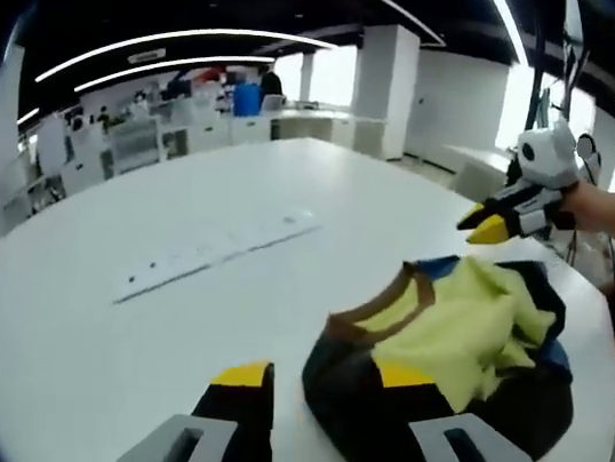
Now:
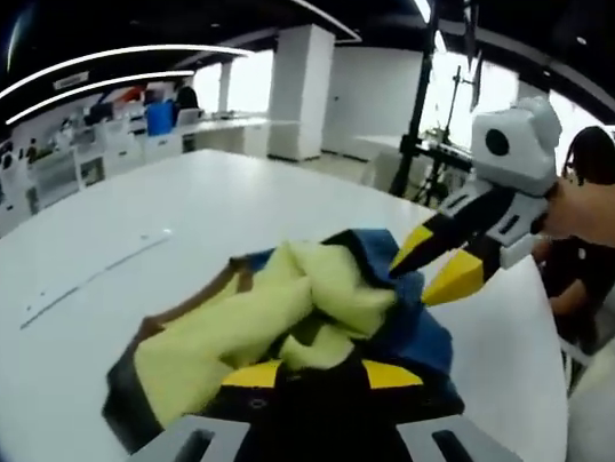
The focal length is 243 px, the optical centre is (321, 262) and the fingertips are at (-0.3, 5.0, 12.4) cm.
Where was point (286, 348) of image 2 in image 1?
[504, 353]
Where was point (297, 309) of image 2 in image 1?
[512, 322]
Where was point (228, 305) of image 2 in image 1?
[450, 313]
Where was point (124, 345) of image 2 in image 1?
[308, 343]
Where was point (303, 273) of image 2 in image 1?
[502, 292]
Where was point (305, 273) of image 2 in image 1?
[506, 293]
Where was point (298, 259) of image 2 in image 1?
[495, 278]
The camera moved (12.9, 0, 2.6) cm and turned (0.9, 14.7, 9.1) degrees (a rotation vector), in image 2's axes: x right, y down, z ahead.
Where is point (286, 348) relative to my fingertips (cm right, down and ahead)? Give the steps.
Same point in image 1: (504, 353)
Lens distortion: too large to triangulate
Estimated depth ≈ 13.5 cm
Right of the camera ≈ -2.1 cm
Down from the camera ≈ 5.0 cm
Offset = (right, down, depth) - fingertips = (-2.1, 5.0, 13.5) - (-0.3, 5.0, 12.4) = (-1.8, 0.0, 1.1) cm
Between the fingers? maybe
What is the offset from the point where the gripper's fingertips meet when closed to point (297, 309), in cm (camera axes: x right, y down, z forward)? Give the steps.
Same point in image 1: (512, 322)
Lens distortion: too large to triangulate
Estimated depth ≈ 15.1 cm
Right of the camera = (x - centre x) · depth / focal length = (297 - 321) · 15.1 / 243 = -1.5 cm
Down from the camera = (y - centre y) · depth / focal length = (309 - 262) · 15.1 / 243 = 2.9 cm
Offset = (right, down, depth) - fingertips = (-1.5, 2.9, 15.1) - (-0.3, 5.0, 12.4) = (-1.2, -2.1, 2.7) cm
Between the fingers? no
